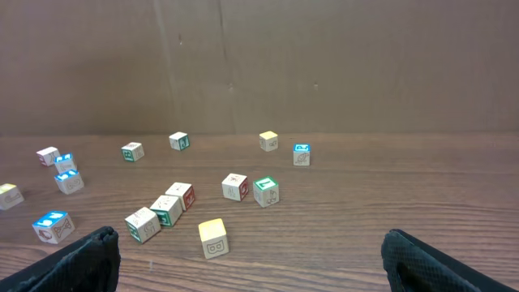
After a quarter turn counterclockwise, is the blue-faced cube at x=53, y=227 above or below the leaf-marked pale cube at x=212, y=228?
Below
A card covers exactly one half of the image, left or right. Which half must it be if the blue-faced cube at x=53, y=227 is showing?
Right
